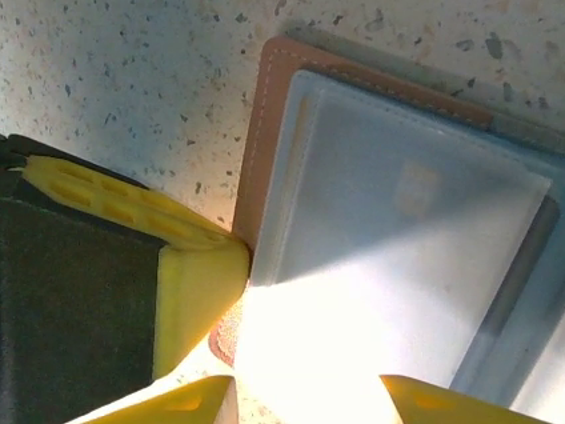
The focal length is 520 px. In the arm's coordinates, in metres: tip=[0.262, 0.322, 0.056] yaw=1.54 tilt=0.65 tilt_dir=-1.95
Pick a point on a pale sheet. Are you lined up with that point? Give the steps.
Pale sheet: at (403, 230)
Spot straight below the gripper: (391, 328)
Offset right in the picture: about 0.002 m
Offset up in the picture: about 0.024 m
Picture right, in the arm's axes = (cos(yaw), sin(yaw)) = (cos(1.54), sin(1.54)) = (0.031, 1.000)
Picture up, in the arm's axes = (-sin(yaw), cos(yaw)) = (-1.000, 0.031)
Move = offset right * picture right + offset up * picture up = 0.002 * (0.031, 1.000) + 0.024 * (-1.000, 0.031) = (-0.024, 0.003) m
Target = tip + move = (0.262, 0.322) + (-0.024, 0.003) = (0.238, 0.325) m
Distance to move = sqrt((-0.024)^2 + 0.003^2) = 0.024 m
Lined up (within 0.02 m)? 0.024 >= 0.02, so no
